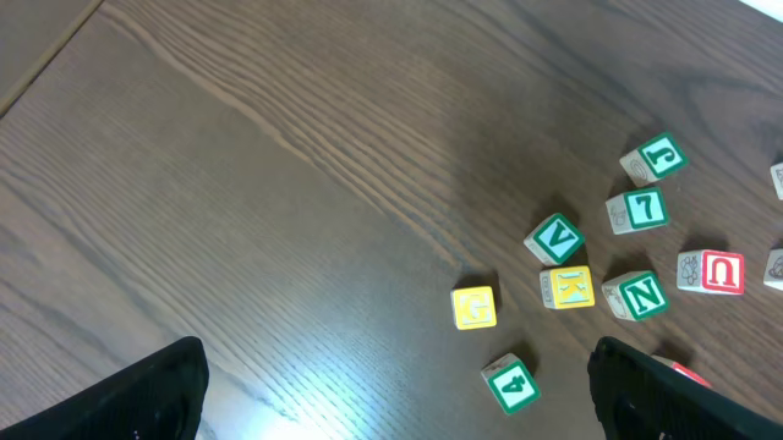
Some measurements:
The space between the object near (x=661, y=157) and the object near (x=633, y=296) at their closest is 73 mm.
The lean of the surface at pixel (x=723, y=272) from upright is 89 deg.
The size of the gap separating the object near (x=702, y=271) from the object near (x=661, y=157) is 60 mm.
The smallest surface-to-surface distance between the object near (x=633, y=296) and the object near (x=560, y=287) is 16 mm.
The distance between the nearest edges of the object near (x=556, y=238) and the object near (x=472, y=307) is 49 mm.
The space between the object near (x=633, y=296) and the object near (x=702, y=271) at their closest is 24 mm.
